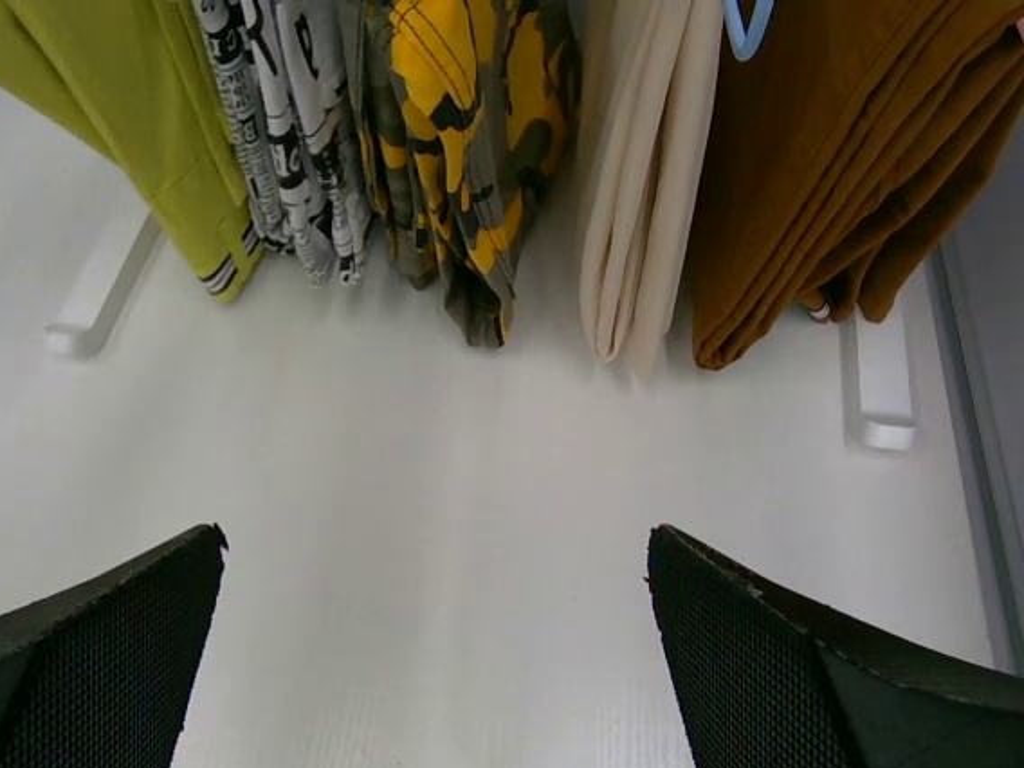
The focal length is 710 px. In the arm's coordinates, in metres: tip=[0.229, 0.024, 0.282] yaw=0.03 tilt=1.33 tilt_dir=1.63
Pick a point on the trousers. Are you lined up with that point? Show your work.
Trousers: pixel (143, 109)
Spot straight below the gripper: (476, 689)
Gap right in the image ≈ -0.167 m
Gap up in the image ≈ 0.272 m
Image right, in the arm's axes = (cos(yaw), sin(yaw)) = (cos(0.03), sin(0.03)) = (1.000, 0.030)
Image up, in the arm's axes = (-sin(yaw), cos(yaw)) = (-0.030, 1.000)
Move = gap right · image right + gap up · image up = -0.167 · (1.000, 0.030) + 0.272 · (-0.030, 1.000) = (-0.175, 0.267) m
Target = tip + move = (0.229, 0.024) + (-0.175, 0.267) = (0.054, 0.291) m
Length of the move = √((-0.175)² + 0.267²) = 0.319 m
Lined up (within 0.02 m)? 0.319 ≥ 0.02, so no
